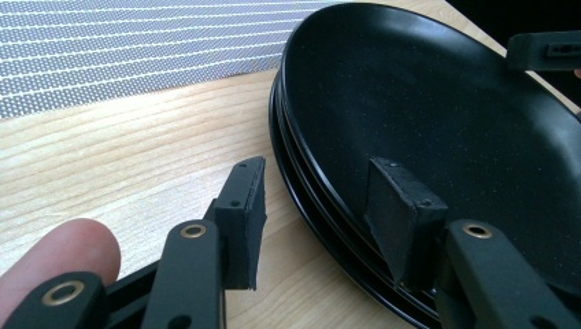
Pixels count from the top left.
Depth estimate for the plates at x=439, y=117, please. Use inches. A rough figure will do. 8
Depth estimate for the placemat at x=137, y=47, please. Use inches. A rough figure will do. 7
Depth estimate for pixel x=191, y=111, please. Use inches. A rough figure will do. 7
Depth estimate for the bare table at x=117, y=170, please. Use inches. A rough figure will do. 5
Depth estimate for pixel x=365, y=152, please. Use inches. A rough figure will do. 7
